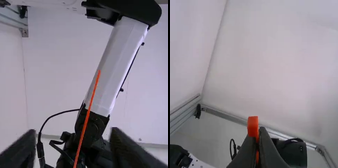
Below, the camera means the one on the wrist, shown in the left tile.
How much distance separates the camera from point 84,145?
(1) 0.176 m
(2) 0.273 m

(2) 0.273 m

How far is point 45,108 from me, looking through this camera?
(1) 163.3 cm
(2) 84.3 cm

(2) 84.3 cm

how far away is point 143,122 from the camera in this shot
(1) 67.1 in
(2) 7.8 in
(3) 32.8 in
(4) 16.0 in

(3) 32.8 in

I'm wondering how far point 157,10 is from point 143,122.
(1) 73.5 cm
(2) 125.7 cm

(1) 73.5 cm

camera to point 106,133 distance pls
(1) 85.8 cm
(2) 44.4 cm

(1) 85.8 cm

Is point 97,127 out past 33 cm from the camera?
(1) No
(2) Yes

(1) No

